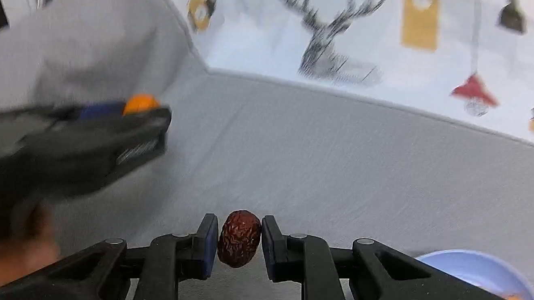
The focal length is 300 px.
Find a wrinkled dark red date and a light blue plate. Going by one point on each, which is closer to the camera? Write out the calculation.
Wrinkled dark red date: pixel (239, 238), depth ≈ 12.8 cm
Light blue plate: pixel (482, 269), depth ≈ 17.8 cm
Depths: 12.8 < 17.8
Answer: wrinkled dark red date
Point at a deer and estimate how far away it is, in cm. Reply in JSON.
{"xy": [320, 60], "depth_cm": 44.2}
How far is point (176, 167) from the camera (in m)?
0.324
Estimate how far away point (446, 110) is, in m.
0.347
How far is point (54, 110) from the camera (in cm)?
17.4
